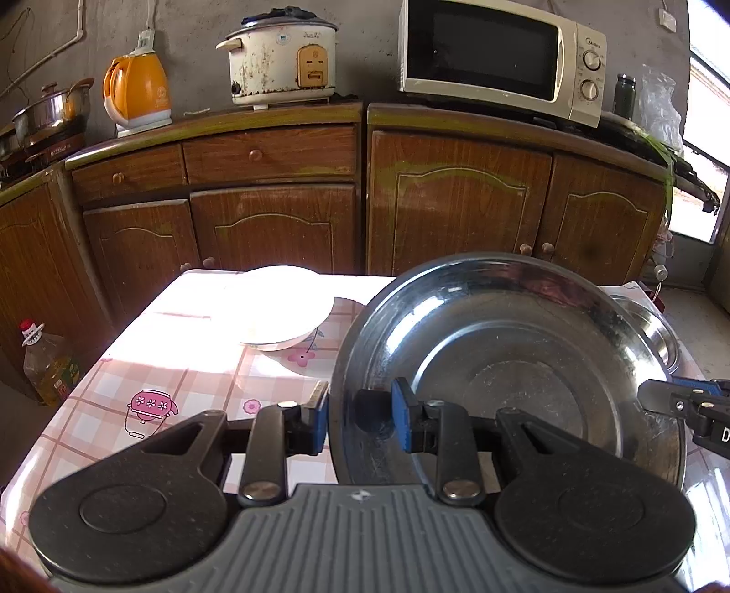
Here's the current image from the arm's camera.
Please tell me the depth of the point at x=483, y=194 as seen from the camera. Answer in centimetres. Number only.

62.0

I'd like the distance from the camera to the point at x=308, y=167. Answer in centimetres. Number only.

61.1

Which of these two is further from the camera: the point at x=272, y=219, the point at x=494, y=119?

point at x=272, y=219

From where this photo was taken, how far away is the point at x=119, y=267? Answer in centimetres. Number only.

74.2

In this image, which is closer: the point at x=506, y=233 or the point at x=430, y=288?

point at x=430, y=288

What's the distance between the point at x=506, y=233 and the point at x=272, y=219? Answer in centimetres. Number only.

49.6

